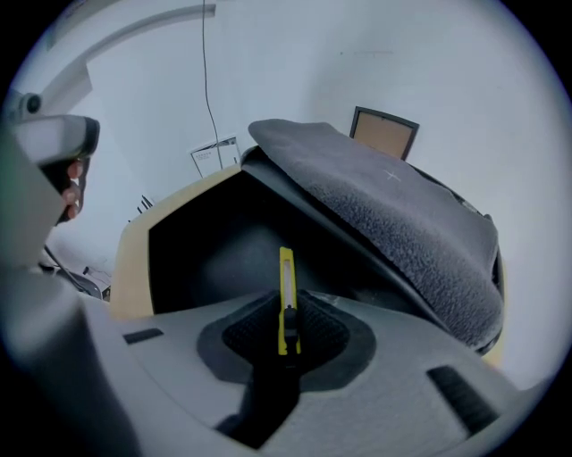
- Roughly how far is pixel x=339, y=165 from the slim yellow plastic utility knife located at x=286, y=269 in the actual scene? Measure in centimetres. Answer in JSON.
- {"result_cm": 9.8}
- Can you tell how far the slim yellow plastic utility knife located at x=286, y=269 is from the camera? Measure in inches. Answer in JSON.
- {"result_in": 4.7}
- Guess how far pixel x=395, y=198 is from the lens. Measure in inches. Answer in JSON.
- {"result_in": 2.6}
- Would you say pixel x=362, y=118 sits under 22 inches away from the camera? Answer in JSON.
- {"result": true}
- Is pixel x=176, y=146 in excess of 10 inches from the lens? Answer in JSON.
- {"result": true}
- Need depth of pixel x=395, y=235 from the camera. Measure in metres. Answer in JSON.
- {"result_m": 0.054}
